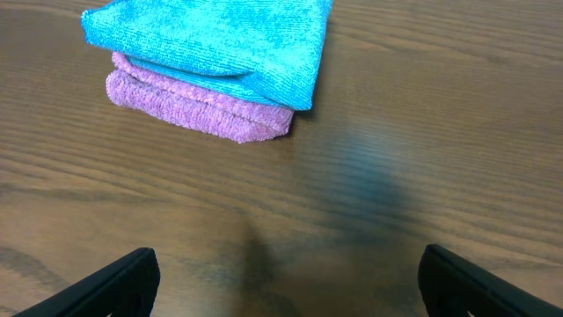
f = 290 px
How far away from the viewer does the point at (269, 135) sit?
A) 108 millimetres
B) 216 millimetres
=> B)
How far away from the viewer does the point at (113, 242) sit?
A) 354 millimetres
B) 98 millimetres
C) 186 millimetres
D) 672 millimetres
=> C)
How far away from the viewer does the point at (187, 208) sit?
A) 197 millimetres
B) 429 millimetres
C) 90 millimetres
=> A)
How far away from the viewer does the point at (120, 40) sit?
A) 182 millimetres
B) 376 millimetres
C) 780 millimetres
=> A)
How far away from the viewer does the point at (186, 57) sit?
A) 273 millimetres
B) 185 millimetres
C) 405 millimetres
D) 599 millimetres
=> B)
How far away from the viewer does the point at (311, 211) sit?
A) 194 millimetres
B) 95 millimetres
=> A)
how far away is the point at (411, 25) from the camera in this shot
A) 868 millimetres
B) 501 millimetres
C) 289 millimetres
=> C)
